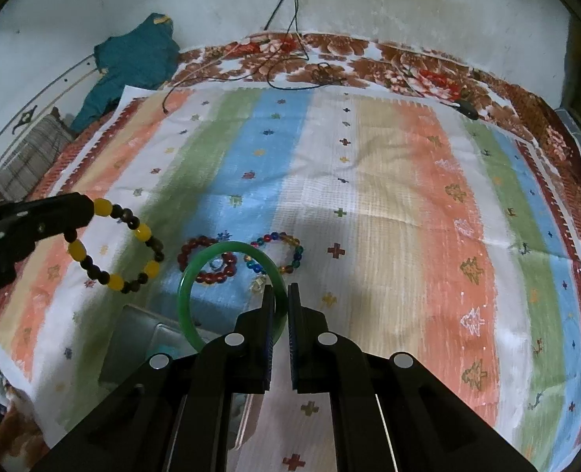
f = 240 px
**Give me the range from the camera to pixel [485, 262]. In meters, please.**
About 0.251 m.

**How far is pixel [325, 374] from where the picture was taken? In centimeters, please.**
Somewhere near 6.7 cm.

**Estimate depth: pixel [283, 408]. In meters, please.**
Depth: 0.182 m.

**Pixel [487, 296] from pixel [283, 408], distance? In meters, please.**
roughly 0.274 m

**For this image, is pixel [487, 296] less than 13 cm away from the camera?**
nope

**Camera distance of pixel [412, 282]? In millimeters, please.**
Roughly 247 mm.

